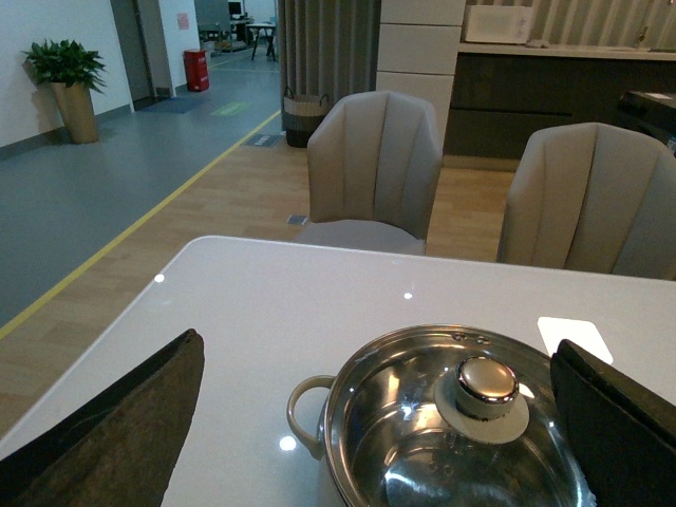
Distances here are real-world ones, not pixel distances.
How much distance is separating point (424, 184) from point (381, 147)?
19.4cm

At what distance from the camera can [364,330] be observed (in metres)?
0.648

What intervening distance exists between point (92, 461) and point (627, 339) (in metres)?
0.754

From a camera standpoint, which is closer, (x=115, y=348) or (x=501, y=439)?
(x=501, y=439)

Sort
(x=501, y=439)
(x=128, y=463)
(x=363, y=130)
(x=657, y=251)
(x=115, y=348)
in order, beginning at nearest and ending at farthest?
(x=128, y=463)
(x=501, y=439)
(x=115, y=348)
(x=657, y=251)
(x=363, y=130)

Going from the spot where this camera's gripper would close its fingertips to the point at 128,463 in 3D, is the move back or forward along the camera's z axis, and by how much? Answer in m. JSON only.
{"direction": "back", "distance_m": 0.031}

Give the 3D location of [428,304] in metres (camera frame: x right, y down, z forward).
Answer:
(0.152, 0.075, 0.709)

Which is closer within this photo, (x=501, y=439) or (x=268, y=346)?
(x=501, y=439)

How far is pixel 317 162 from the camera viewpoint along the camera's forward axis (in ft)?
4.581

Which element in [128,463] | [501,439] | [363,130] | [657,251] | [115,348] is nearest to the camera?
[128,463]

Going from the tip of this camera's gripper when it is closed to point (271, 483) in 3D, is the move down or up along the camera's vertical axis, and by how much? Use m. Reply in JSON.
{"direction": "down", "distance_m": 0.206}

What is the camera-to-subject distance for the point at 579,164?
104.8cm

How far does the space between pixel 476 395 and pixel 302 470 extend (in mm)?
228

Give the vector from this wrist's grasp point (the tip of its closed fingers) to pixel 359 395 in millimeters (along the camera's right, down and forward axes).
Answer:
(11, 98, 270)

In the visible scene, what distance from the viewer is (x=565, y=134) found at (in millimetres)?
1031

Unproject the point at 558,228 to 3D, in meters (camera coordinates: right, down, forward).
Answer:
(0.582, -0.083, 1.107)

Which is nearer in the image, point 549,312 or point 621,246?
point 549,312

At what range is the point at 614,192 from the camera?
41.21 inches

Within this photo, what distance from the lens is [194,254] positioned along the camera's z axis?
865mm

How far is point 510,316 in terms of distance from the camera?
0.683 m

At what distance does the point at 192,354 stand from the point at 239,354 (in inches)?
20.82

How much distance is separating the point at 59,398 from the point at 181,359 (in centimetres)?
55.5

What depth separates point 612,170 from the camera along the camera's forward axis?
3.388 feet

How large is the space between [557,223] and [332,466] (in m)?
1.017

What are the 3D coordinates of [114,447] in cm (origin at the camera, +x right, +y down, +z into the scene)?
(-3.6, 3.0, 6.7)

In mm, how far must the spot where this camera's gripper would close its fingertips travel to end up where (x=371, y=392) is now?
301

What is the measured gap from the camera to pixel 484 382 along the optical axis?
12.16 inches
